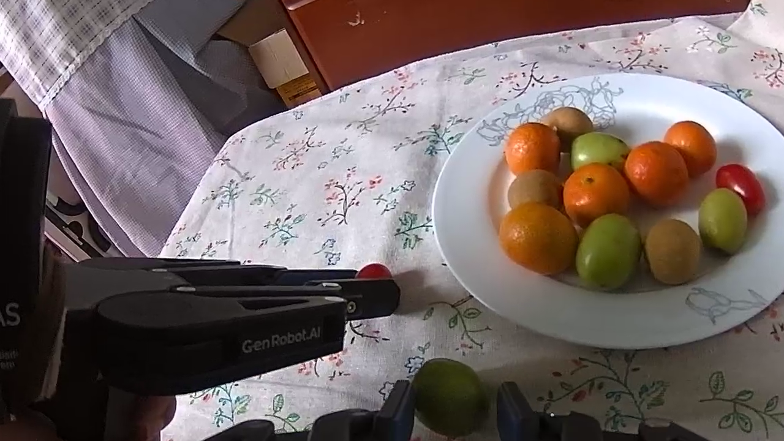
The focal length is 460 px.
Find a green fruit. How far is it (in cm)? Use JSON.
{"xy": [452, 403], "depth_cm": 14.1}
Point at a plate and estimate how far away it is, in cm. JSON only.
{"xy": [783, 241], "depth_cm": 16.7}
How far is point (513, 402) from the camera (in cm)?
11.6
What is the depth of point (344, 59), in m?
0.379
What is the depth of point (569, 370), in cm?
17.9
